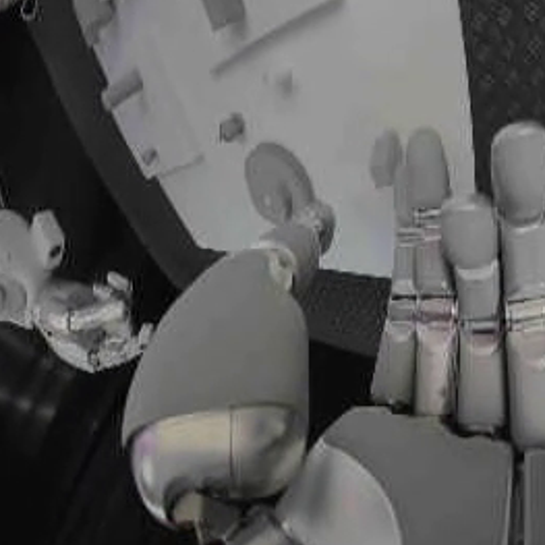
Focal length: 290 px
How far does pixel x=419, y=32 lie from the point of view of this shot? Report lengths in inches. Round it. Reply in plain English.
Pixel x=419, y=32 lies at roughly 4 in from the camera.

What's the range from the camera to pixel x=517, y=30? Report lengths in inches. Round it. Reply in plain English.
From the look of it, pixel x=517, y=30 is 3 in from the camera.

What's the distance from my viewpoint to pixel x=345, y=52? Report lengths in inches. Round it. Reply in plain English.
From the lens, pixel x=345, y=52 is about 5 in away.

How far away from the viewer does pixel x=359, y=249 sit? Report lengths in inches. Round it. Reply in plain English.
The photo places pixel x=359, y=249 at a depth of 8 in.

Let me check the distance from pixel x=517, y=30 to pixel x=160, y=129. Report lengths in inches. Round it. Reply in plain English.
Pixel x=160, y=129 lies at a distance from pixel x=517, y=30 of about 12 in.

